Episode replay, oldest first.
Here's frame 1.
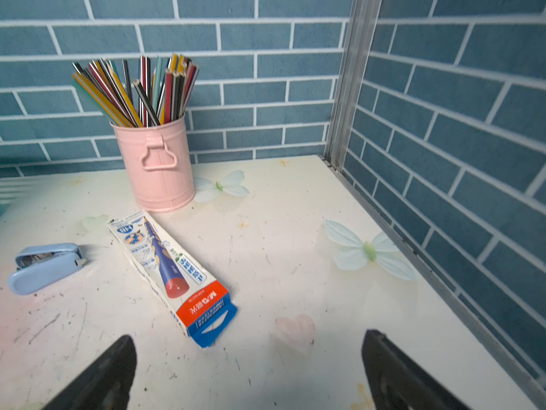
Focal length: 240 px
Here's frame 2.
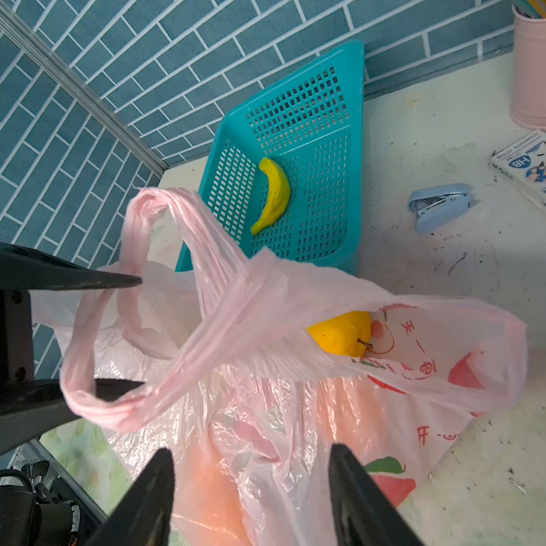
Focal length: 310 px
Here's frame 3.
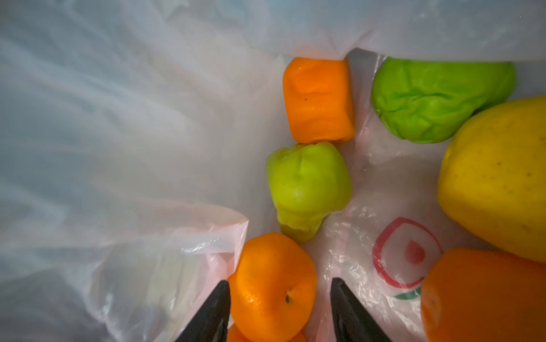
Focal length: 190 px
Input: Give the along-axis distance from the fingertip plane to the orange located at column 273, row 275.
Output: 2.5 cm
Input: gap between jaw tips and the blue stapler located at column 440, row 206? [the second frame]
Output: 36.4 cm
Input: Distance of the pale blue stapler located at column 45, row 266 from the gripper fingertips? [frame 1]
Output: 25.1 cm
